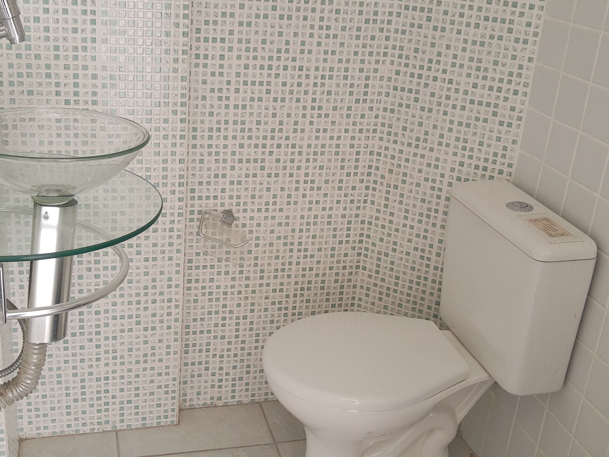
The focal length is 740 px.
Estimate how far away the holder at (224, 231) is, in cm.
190.6
